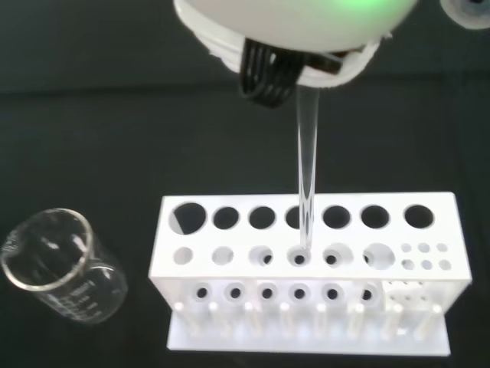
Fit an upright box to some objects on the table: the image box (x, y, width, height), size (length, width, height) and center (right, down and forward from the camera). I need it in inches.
1. white test tube rack: [149, 192, 322, 164]; [9.2, 5.4, 3.6]; [1.9, 2.3, 15.4] in

